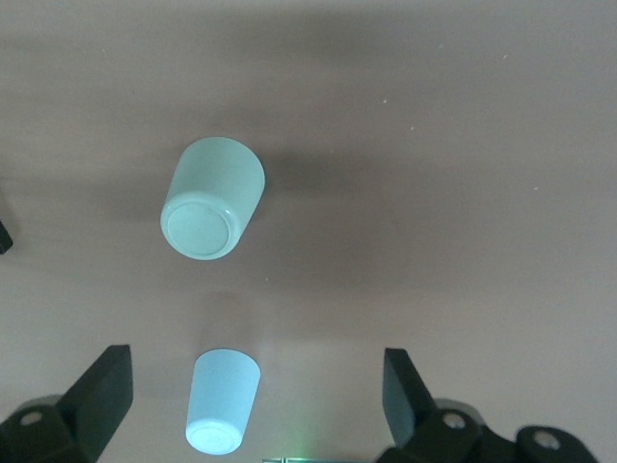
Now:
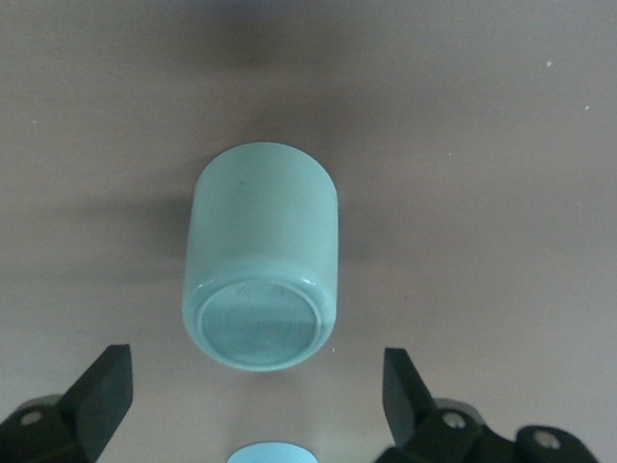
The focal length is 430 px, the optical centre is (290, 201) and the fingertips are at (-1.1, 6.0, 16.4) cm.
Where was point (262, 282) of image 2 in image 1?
[200, 206]
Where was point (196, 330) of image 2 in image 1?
[166, 231]
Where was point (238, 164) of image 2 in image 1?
[203, 148]
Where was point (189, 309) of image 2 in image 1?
[163, 221]
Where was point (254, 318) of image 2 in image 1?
[197, 226]
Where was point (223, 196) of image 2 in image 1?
[191, 165]
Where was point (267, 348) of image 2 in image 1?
[202, 244]
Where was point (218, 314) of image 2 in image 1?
[177, 222]
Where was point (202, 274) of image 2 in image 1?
[171, 201]
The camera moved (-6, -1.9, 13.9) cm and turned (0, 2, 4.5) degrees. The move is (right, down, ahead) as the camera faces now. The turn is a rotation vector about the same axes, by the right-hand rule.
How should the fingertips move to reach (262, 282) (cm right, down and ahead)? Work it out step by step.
Same point in image 1: (200, 206)
Lens distortion: small
Without the rotation = (200, 206) rotated by (0, -2, -4.5) degrees = (185, 214)
Disparity in x = 185 - 262 = -77 px
Pixels from centre = 185 - 290 = -105 px
Depth = (focal length × move right - pixels from centre × move ahead) / disparity = (430 × (-6) - (-105) × 13.9) / (-77) = (-2580 - (-1459.5)) / (-77) = -1120.5 / (-77) = 14.6 cm
Right of the camera = (x - centre x) × depth / focal length = (262 - 290) × 14.6 / 430 = -1.0 cm
Down from the camera = (y - centre y) × depth / focal length = (282 - 201) × 14.6 / 430 = 2.8 cm
Offset = (right, down, depth) - fingertips = (-1.0, 2.8, 14.6) - (-1.1, 6.0, 16.4) = (0.1, -3.2, -1.8) cm
Between the fingers? no
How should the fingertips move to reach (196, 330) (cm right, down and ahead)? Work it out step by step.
Same point in image 1: (166, 231)
Lens distortion: small
Without the rotation = (166, 231) rotated by (0, -2, -4.5) degrees = (152, 242)
Disparity in y = 242 - 330 = -88 px
Pixels from centre = 242 - 201 = 41 px
Depth = (focal length × move down - pixels from centre × move ahead) / disparity = (430 × (-1.9) - 41 × 13.9) / (-88) = (-817 - 569.9) / (-88) = -1386.9 / (-88) = 15.8 cm
Right of the camera = (x - centre x) × depth / focal length = (196 - 290) × 15.8 / 430 = -3.5 cm
Down from the camera = (y - centre y) × depth / focal length = (330 - 201) × 15.8 / 430 = 4.7 cm
Offset = (right, down, depth) - fingertips = (-3.5, 4.7, 15.8) - (-1.1, 6.0, 16.4) = (-2.4, -1.3, -0.6) cm
Between the fingers? maybe
